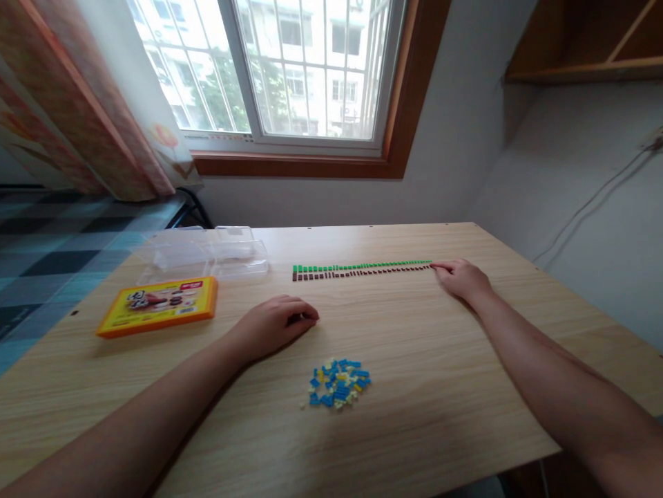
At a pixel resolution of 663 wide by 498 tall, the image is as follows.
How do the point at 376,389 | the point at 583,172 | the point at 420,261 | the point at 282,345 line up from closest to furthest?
the point at 376,389 < the point at 282,345 < the point at 420,261 < the point at 583,172

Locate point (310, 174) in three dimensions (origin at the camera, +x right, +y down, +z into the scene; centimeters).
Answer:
(-9.3, -48.0, 109.5)

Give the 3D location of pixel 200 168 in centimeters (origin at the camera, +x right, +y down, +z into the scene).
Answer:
(-52.3, -43.7, 99.8)

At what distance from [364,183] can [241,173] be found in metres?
0.578

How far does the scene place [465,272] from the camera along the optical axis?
383mm

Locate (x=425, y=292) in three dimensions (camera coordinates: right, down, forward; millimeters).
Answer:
(182, 111, 404)

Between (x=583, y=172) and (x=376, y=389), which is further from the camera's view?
(x=583, y=172)

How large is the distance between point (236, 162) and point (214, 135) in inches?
7.44

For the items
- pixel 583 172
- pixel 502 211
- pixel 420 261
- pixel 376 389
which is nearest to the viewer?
pixel 376 389

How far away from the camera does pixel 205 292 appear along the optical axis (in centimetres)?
39.7

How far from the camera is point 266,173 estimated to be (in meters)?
1.072

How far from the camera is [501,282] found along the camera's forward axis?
1.408ft

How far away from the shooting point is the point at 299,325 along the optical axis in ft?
1.108

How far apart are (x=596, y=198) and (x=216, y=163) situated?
147.8 centimetres

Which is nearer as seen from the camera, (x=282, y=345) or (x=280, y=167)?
(x=282, y=345)

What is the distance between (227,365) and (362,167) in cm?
110.0

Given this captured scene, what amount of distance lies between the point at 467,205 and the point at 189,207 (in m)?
1.376

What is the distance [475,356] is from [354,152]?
1.132 meters

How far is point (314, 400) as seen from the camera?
0.874ft

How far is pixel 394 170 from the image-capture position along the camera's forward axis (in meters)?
1.082

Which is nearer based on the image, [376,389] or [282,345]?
[376,389]

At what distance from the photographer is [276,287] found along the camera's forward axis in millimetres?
441

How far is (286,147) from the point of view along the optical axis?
1010 millimetres
